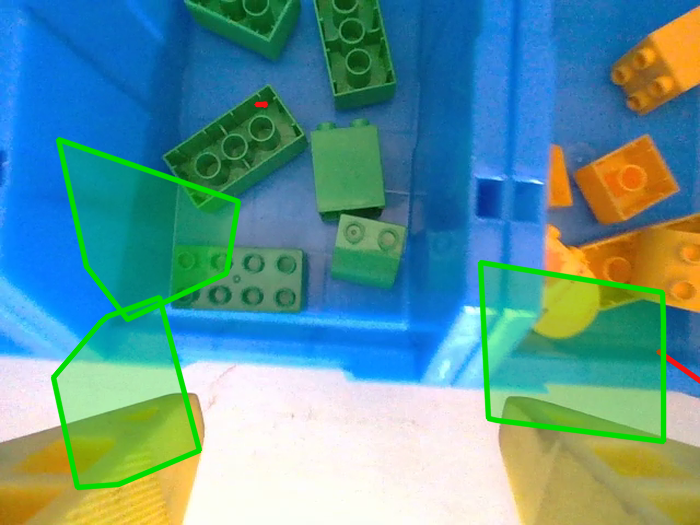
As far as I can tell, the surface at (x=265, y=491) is 8.9 in from the camera.
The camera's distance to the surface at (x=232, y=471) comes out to 8.9 in.
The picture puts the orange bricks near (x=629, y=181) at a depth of 8.2 in.
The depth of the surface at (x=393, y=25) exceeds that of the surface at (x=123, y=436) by 6.2 in.
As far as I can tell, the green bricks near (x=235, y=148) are 8.8 in from the camera.
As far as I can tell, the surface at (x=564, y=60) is 9.0 in from the camera.
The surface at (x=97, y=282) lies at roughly 6.5 in from the camera.
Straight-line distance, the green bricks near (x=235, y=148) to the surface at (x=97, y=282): 3.8 in.
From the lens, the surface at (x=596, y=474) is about 2.4 in away.
